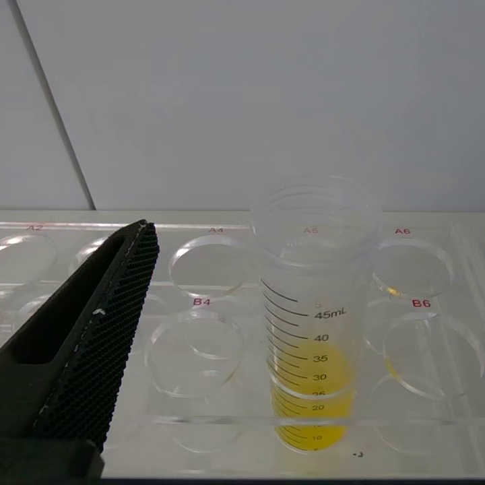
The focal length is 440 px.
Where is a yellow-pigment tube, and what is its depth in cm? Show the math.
Position in the image: (312, 316)
Opposite edges: (260, 298), (366, 298)
Span in pixels = 366 - 260 = 106 px
Actual span ≈ 2.7 cm
Distance from the camera = focal length × actual span / span in pixels = 440 × 2.7 / 106 = 11.2 cm
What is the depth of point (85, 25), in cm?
21.6
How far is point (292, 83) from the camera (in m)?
0.237
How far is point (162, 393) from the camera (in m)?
0.188
